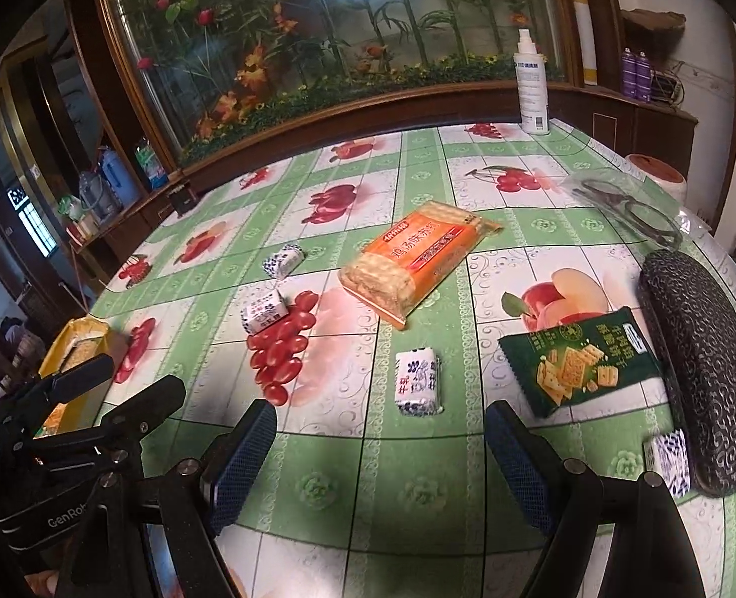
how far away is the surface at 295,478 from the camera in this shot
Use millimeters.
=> 137 mm
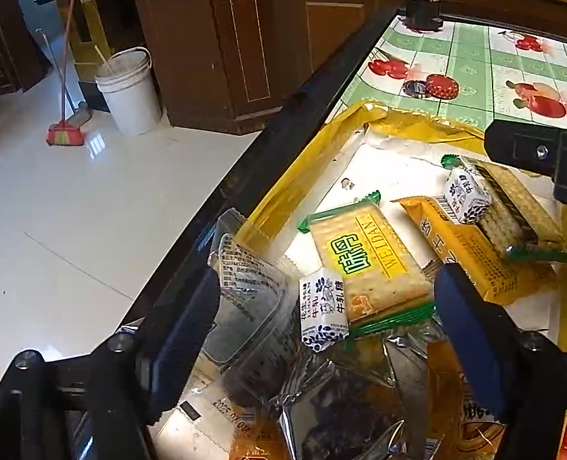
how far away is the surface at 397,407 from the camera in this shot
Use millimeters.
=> 146 mm
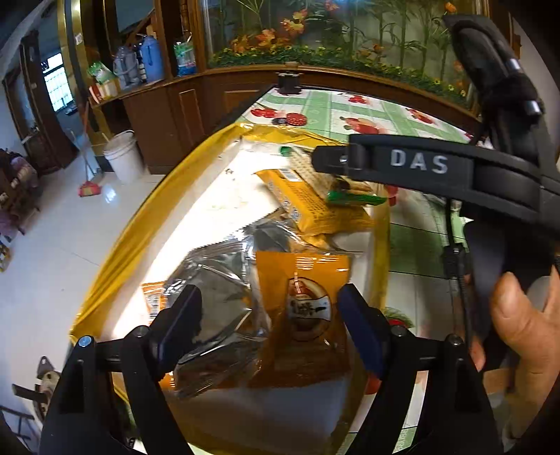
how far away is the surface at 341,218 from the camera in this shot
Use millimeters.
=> 164 mm
